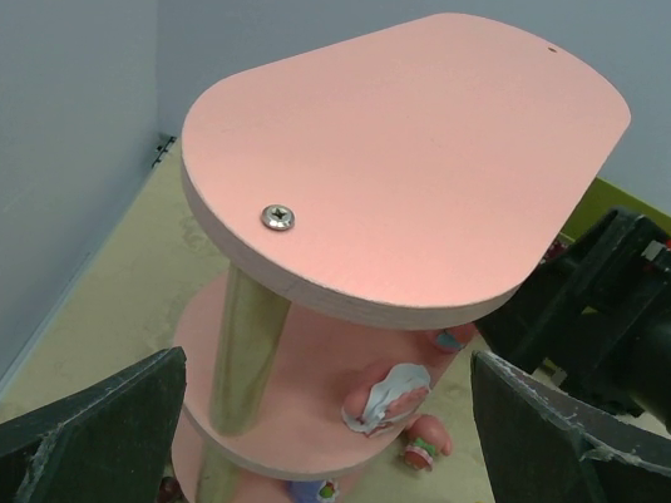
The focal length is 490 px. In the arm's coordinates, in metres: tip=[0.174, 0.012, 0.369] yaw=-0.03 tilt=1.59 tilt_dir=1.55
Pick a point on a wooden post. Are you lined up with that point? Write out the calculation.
Wooden post: at (253, 312)
Where the gripper would land if lowered straight down: (322, 367)
Offset right in the picture ≈ -0.022 m
Offset up in the picture ≈ 0.049 m
Picture right, in the arm's axes = (cos(yaw), sin(yaw)) = (cos(-0.03), sin(-0.03)) = (1.000, -0.030)
Picture up, in the arm's axes = (-sin(yaw), cos(yaw)) = (0.030, 1.000)
Move = offset right * picture right + offset up * picture up = -0.022 * (1.000, -0.030) + 0.049 * (0.030, 1.000) = (-0.021, 0.050) m
Target = tip + move = (0.174, 0.012) + (-0.021, 0.050) = (0.153, 0.062) m
Length of the move = sqrt((-0.021)^2 + 0.050^2) = 0.054 m
Lined up (within 0.02 m)? 0.054 >= 0.02, so no
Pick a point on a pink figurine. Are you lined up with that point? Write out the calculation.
Pink figurine: at (427, 434)
Where the gripper would land if lowered straight down: (322, 367)
Offset right in the picture ≈ 0.181 m
Offset up in the picture ≈ 0.148 m, after correcting for the viewing angle (in raw pixels, the point is below the landing spot)
Picture right, in the arm's axes = (cos(yaw), sin(yaw)) = (cos(-0.03), sin(-0.03)) = (1.000, -0.030)
Picture up, in the arm's axes = (-sin(yaw), cos(yaw)) = (0.030, 1.000)
Move = offset right * picture right + offset up * picture up = 0.181 * (1.000, -0.030) + 0.148 * (0.030, 1.000) = (0.185, 0.143) m
Target = tip + move = (0.174, 0.012) + (0.185, 0.143) = (0.359, 0.155) m
Length of the move = sqrt(0.185^2 + 0.143^2) = 0.234 m
Lined up (within 0.02 m)? 0.234 >= 0.02, so no
